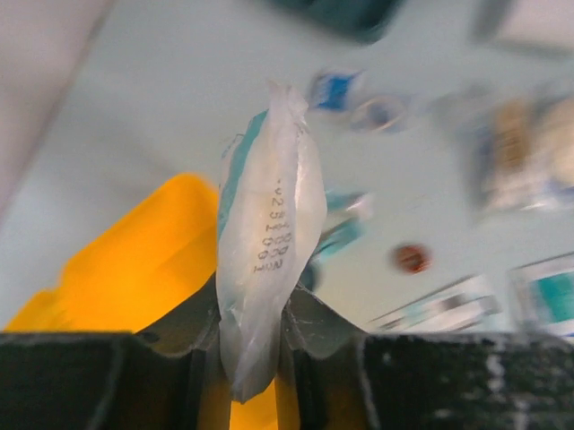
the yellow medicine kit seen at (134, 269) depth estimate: 0.39 metres.
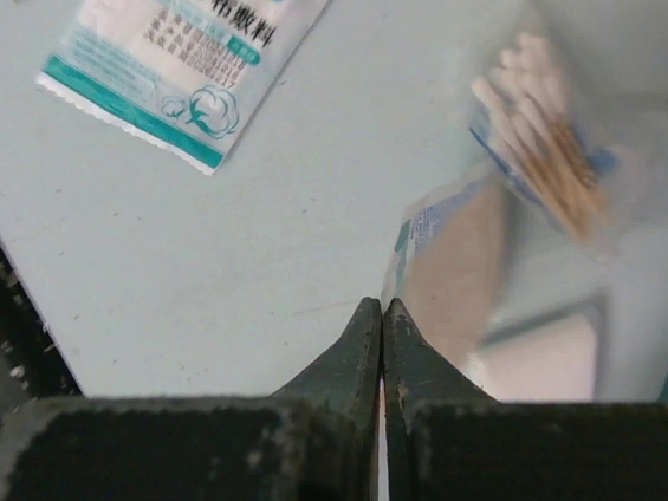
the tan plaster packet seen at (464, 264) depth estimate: 0.23 metres.
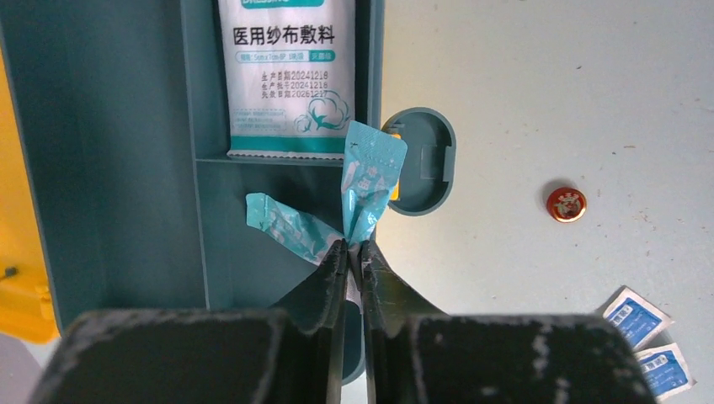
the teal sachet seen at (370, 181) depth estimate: 0.13 metres.
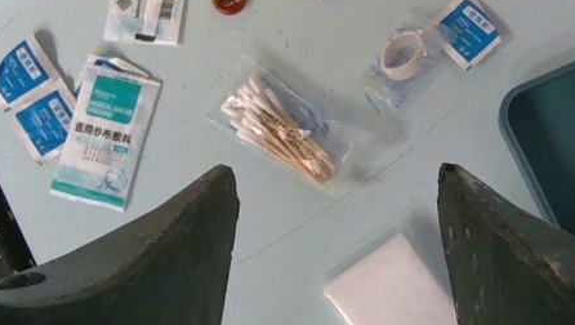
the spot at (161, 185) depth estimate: 0.43 metres.
